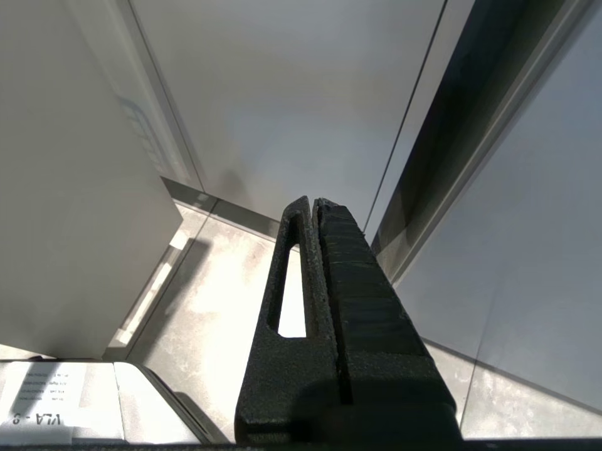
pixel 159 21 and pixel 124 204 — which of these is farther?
pixel 124 204

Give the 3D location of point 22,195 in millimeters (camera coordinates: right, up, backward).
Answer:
(-274, 29, -379)

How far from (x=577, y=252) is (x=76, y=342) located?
2.045ft

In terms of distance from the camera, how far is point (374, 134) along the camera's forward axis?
18.43 inches

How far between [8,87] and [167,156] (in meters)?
0.381

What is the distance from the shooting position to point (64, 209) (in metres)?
0.441

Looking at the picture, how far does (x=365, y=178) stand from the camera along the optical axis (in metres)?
0.548

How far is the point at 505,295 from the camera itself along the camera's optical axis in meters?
0.489

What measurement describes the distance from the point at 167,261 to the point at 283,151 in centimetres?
39.6

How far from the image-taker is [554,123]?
264 millimetres

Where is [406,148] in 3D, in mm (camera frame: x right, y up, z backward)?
(125, 93, -486)

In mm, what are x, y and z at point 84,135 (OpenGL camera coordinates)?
(-238, 99, -430)

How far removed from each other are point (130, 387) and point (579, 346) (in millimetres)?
567

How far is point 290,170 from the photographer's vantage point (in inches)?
23.42

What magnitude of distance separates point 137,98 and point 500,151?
19.77 inches

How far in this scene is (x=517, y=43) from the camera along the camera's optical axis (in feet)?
0.947

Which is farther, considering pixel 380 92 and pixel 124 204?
pixel 124 204

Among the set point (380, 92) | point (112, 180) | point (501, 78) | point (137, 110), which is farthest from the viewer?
point (137, 110)

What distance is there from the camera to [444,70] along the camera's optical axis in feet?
1.225

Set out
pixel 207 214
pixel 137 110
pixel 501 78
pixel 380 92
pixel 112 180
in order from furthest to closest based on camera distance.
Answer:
pixel 207 214
pixel 137 110
pixel 112 180
pixel 380 92
pixel 501 78

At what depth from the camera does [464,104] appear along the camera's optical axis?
399 millimetres

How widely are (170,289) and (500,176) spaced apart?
645mm

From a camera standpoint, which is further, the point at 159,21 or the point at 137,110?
the point at 137,110
